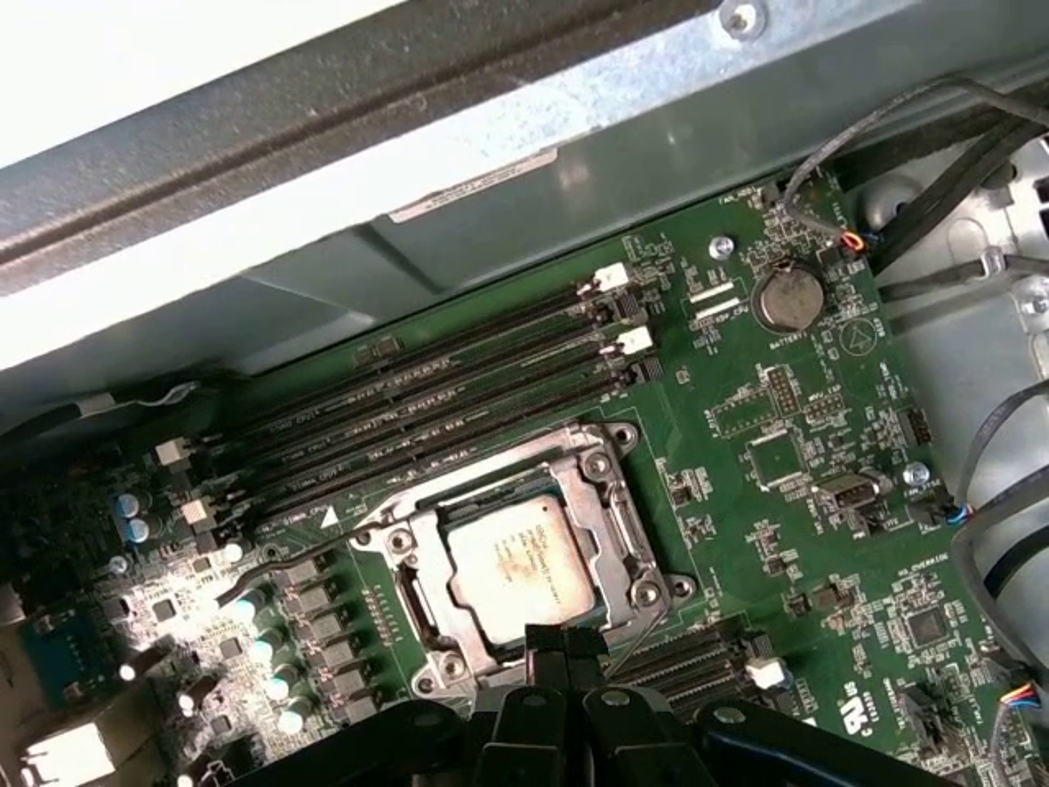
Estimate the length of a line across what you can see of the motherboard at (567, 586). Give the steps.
Actual size ≈ 28.2 cm
Opposite edges: (157, 723), (934, 464)
Size in pixels = √((934 - 157)² + (723 - 464)²) = 819 px
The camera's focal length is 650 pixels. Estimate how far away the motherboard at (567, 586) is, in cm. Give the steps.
Depth = focal length × actual size / size in pixels = 650 × 28.2 / 819 = 22.4 cm
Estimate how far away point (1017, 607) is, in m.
0.229
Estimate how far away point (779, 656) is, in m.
0.221
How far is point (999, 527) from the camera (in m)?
0.228
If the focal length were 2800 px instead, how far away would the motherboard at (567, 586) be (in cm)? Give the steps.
Depth = focal length × actual size / size in pixels = 2800 × 28.2 / 819 = 96.4 cm
